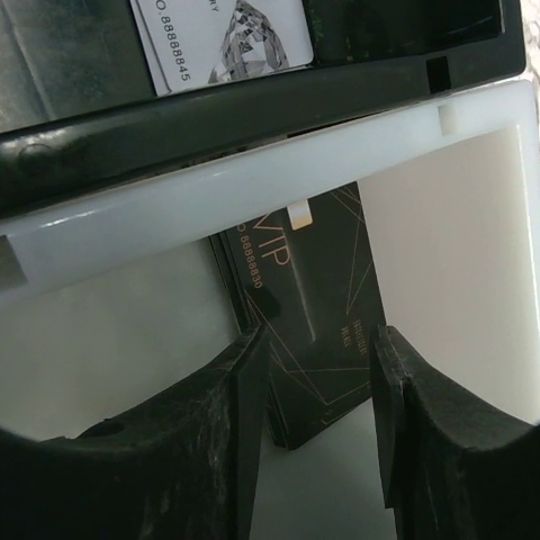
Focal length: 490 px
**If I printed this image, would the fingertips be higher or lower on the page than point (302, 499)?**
higher

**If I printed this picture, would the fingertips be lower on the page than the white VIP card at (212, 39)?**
yes

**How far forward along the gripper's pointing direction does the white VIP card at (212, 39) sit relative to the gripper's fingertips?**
0.066 metres

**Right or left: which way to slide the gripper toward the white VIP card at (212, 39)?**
left

